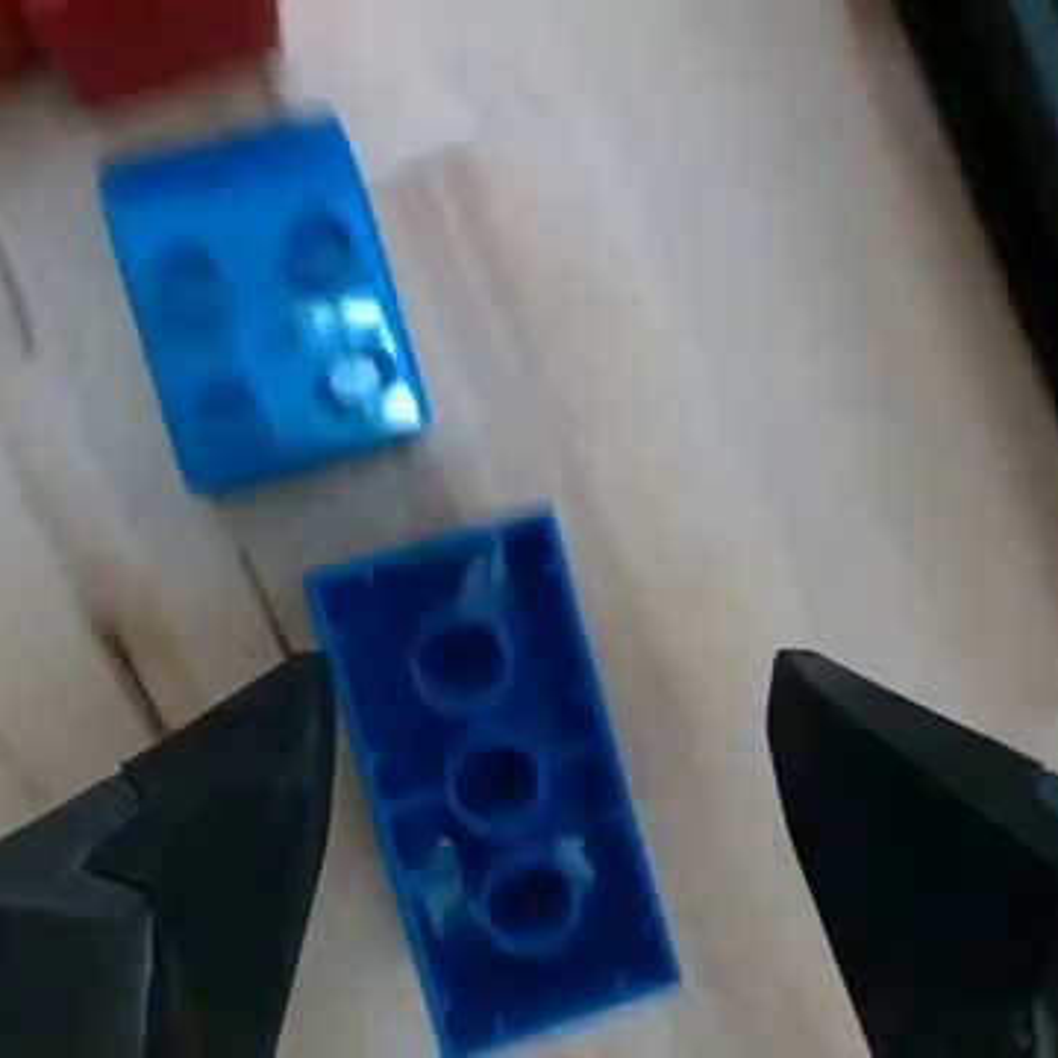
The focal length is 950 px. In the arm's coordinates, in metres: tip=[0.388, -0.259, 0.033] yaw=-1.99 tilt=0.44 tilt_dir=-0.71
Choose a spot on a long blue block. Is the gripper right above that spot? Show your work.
Long blue block: pixel (489, 780)
Where the gripper would land: (538, 689)
Error right in the image ≈ -0.005 m
Error up in the image ≈ -0.011 m
Image right, in the arm's axes = (cos(yaw), sin(yaw)) = (cos(-1.99), sin(-1.99)) = (-0.407, -0.913)
Image up, in the arm's axes = (-sin(yaw), cos(yaw)) = (0.913, -0.407)
Move = error right * image right + error up * image up = -0.005 * (-0.407, -0.913) + (-0.011) * (0.913, -0.407) = (-0.008, 0.009) m
Target = tip + move = (0.388, -0.259) + (-0.008, 0.009) = (0.380, -0.250) m
Length of the move = sqrt((-0.008)^2 + 0.009^2) = 0.012 m
Lined up (within 0.02 m)? 0.012 < 0.02, so yes
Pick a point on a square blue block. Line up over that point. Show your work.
Square blue block: pixel (263, 295)
Where the gripper would land: (538, 689)
Error right in the image ≈ -0.033 m
Error up in the image ≈ 0.048 m
Image right, in the arm's axes = (cos(yaw), sin(yaw)) = (cos(-1.99), sin(-1.99)) = (-0.407, -0.913)
Image up, in the arm's axes = (-sin(yaw), cos(yaw)) = (0.913, -0.407)
Move = error right * image right + error up * image up = -0.033 * (-0.407, -0.913) + 0.048 * (0.913, -0.407) = (0.057, 0.011) m
Target = tip + move = (0.388, -0.259) + (0.057, 0.011) = (0.445, -0.248) m
Length of the move = sqrt(0.057^2 + 0.011^2) = 0.058 m
Lined up to begin with (within 0.02 m)? 0.058 >= 0.02, so no
